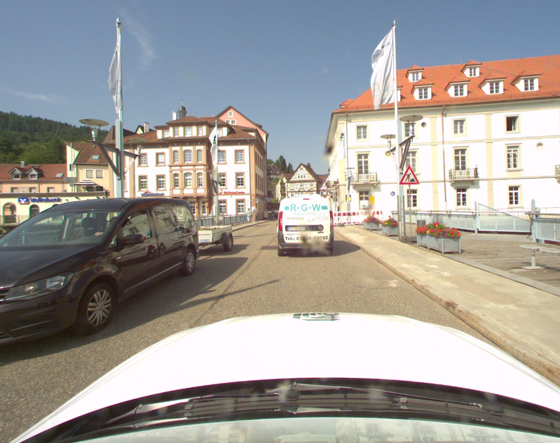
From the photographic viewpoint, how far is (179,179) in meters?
37.8

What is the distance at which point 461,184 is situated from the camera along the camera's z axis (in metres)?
24.3

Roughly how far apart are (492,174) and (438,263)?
2364cm

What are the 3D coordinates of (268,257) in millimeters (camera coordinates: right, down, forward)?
(-292, 1086, 8830)

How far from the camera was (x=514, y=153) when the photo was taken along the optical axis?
75.9 feet

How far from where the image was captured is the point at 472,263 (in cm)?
626

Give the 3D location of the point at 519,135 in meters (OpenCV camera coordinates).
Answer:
(21.58, -7.54, 22.78)

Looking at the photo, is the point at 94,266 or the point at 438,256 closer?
the point at 94,266

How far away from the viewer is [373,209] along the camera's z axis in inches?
1041

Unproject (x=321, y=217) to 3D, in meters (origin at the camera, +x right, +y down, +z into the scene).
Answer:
(1.29, -0.12, 8.48)

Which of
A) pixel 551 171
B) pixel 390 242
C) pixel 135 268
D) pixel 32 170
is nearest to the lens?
pixel 135 268

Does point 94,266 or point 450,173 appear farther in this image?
point 450,173

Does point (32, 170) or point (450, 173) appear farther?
point (32, 170)

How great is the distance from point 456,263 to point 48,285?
7376mm

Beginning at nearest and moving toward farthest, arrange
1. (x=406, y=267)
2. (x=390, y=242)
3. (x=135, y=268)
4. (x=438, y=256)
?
(x=135, y=268) < (x=406, y=267) < (x=438, y=256) < (x=390, y=242)

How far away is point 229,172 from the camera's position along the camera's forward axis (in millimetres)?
37874

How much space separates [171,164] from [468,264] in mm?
37419

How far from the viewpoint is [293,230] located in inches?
341

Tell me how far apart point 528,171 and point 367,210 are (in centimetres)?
1465

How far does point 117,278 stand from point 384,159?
84.5 feet

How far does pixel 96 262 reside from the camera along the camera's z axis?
13.6ft

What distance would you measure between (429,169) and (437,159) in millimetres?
1166

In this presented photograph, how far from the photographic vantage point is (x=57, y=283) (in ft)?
12.6
